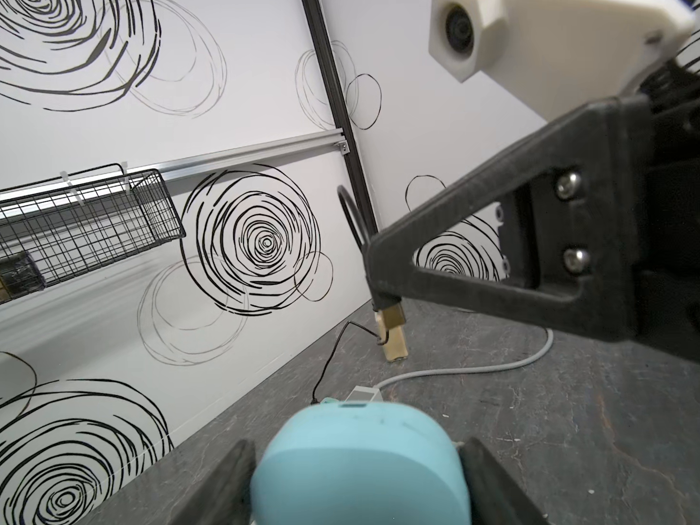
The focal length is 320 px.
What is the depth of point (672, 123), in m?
0.090
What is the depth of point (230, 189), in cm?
66.8
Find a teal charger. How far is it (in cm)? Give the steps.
Location: (356, 481)
Endpoints: (253, 474), (463, 474)
Apparent size = 463 - 253 = 210 px
Physical size ≈ 5.1 cm
Distance = focal length × physical size / apparent size = 320 × 5.1 / 210 = 7.8 cm
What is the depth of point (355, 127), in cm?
85.5
